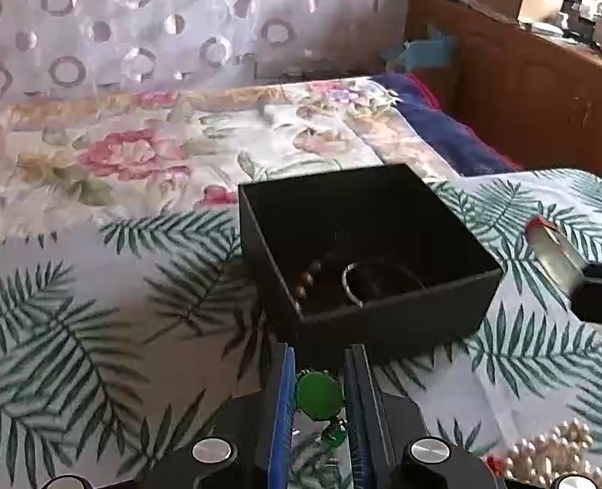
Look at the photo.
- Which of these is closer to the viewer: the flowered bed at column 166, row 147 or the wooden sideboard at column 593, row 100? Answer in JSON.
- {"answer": "flowered bed"}
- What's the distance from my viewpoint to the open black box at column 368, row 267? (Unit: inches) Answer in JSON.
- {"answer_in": 12.3}
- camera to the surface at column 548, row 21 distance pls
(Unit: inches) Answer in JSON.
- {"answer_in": 60.3}
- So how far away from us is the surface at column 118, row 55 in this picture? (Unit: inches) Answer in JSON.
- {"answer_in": 71.4}
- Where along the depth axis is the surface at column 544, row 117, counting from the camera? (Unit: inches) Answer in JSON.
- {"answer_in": 59.2}
